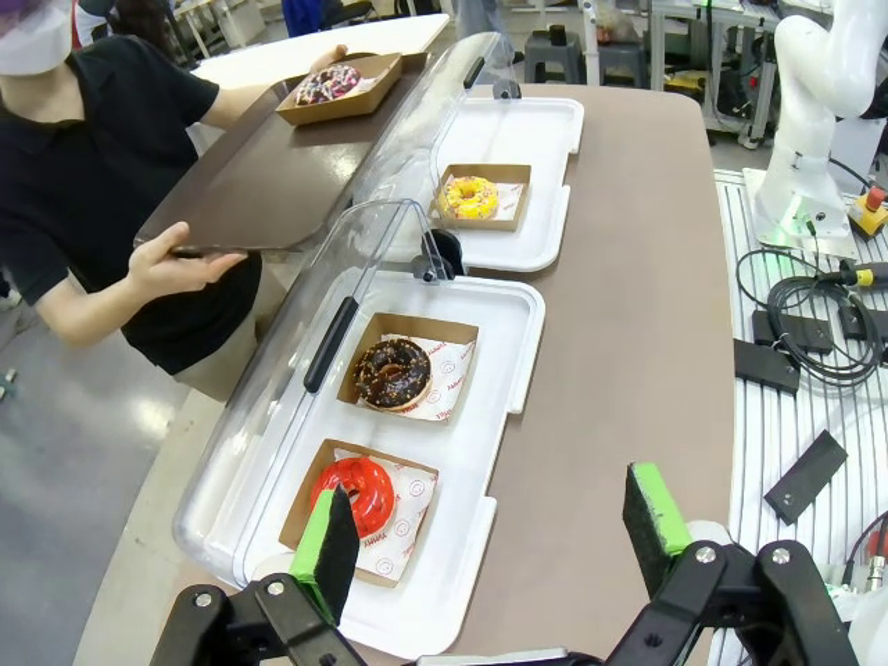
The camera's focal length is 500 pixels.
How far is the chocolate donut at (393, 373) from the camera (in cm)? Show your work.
Physical size ≈ 8.8 cm
Edges: (355, 373), (429, 373)
Size in the image = 429 − 355 = 74 px
Depth = focal length × physical size ÷ size in the image = 500 × 8.8 ÷ 74 = 59.5 cm
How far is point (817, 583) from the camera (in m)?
0.08
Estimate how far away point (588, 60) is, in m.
2.06
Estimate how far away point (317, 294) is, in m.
0.46
